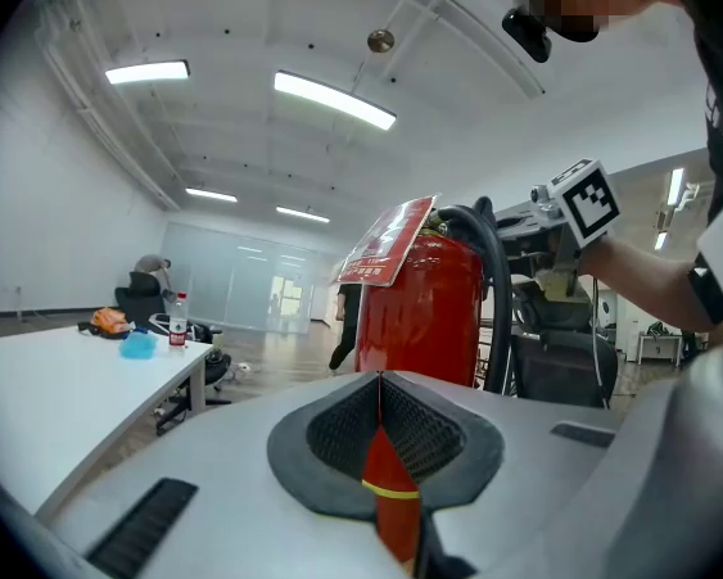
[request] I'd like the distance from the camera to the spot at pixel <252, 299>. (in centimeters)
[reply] ~472.4 cm
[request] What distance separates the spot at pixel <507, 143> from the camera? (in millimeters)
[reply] ~1488 mm
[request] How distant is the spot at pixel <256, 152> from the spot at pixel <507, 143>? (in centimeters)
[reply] ~438.6 cm
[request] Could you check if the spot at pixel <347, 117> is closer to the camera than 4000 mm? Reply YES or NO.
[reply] YES
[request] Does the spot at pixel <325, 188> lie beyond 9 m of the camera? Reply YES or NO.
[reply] NO
